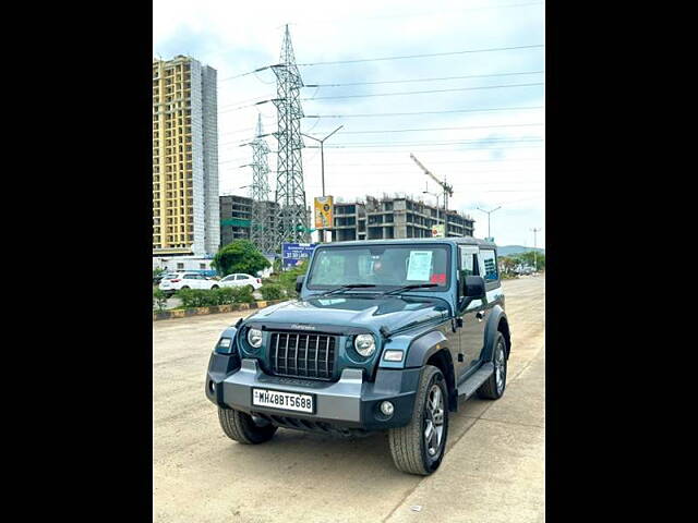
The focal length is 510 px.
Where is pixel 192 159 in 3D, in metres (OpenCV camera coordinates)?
(-14.07, -9.17, 45.84)

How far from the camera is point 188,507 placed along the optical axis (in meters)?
3.31

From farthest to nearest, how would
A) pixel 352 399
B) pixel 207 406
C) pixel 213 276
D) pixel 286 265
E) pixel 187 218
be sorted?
pixel 187 218 → pixel 213 276 → pixel 286 265 → pixel 207 406 → pixel 352 399

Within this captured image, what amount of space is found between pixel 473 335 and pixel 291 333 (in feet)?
7.04

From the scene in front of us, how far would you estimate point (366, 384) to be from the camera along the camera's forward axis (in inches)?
137

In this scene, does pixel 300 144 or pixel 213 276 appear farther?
pixel 300 144

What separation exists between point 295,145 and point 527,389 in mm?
51052

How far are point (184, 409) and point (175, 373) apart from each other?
7.03ft

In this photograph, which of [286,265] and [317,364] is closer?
[317,364]

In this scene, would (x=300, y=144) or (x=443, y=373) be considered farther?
(x=300, y=144)

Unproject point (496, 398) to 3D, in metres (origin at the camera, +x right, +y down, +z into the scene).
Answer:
(1.70, 1.58, 5.87)

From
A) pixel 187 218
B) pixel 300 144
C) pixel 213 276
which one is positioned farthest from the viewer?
pixel 300 144

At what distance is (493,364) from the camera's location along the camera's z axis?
5.48 m

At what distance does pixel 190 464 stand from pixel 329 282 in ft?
6.66

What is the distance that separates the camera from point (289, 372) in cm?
378

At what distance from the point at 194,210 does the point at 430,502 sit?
5409 cm

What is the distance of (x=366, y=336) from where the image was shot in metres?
3.60

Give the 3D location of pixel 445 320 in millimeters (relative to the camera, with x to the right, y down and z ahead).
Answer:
(812, 500, 4289)

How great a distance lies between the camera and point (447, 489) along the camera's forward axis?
348cm

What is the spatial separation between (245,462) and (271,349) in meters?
0.97

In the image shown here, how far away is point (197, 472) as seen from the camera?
385cm

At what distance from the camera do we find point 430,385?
12.3 ft

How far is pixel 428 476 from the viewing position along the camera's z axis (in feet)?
12.1
